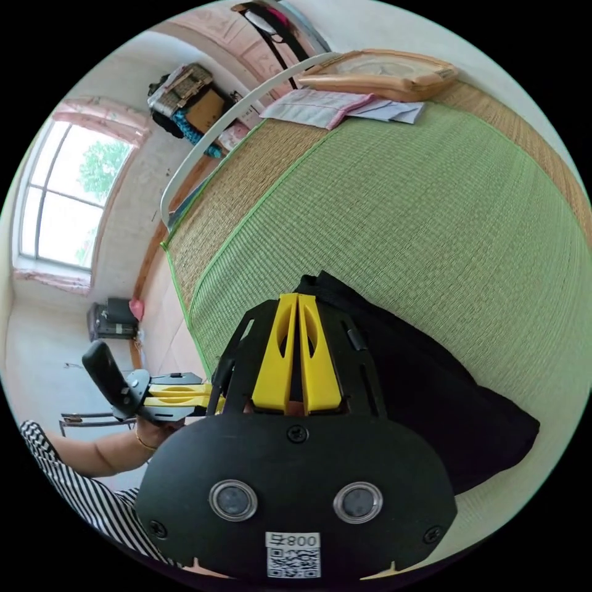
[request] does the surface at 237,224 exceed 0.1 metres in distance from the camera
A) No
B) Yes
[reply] B
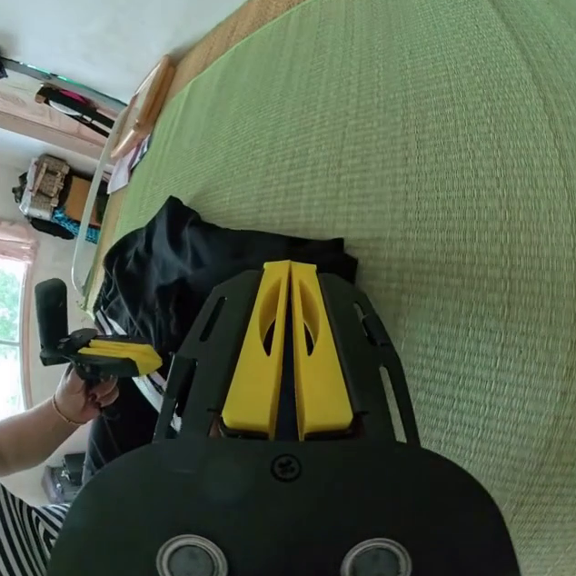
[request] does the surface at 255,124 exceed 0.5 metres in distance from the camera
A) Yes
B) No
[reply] B
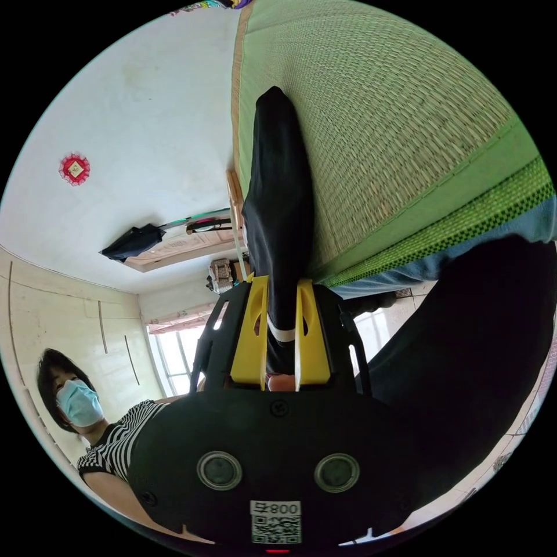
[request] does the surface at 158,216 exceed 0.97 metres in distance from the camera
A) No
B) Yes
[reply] B
